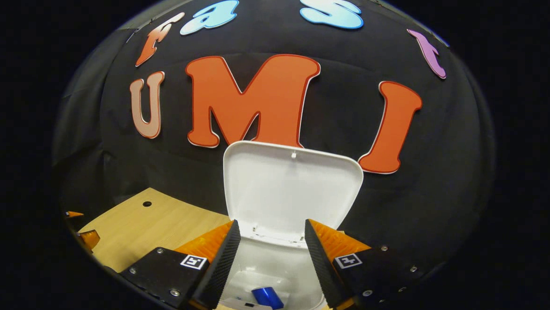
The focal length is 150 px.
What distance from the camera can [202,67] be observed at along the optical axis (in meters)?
0.296

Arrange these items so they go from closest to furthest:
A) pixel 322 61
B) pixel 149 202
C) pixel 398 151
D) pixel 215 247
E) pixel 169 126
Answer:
pixel 215 247 → pixel 322 61 → pixel 398 151 → pixel 169 126 → pixel 149 202

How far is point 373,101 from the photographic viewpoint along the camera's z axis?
0.281 metres

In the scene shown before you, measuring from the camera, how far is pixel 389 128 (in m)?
0.298

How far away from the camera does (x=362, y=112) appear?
0.985ft

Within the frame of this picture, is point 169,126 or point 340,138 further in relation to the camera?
point 169,126

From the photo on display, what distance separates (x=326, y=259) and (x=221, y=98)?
1.284ft

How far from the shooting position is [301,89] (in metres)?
0.302

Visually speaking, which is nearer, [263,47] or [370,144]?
[263,47]

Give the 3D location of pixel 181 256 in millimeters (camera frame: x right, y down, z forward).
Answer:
(-57, 70, 57)

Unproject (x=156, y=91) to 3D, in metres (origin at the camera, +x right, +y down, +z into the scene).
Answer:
(-0.397, -0.247, 0.343)

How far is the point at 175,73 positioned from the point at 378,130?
1.950 ft

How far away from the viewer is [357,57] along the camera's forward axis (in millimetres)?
241

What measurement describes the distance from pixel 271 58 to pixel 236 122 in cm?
20.0

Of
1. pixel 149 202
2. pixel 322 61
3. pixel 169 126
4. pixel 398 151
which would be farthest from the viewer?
pixel 149 202

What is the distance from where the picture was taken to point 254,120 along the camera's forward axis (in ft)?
1.155

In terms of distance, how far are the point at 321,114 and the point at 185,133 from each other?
39.3cm

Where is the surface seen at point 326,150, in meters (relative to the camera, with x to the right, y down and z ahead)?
(0.130, -0.014, 0.361)

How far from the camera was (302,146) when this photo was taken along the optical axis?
1.203 feet

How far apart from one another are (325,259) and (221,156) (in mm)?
407

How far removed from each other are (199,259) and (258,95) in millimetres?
345

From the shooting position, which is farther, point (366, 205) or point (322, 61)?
point (366, 205)

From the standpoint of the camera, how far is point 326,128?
0.337 meters
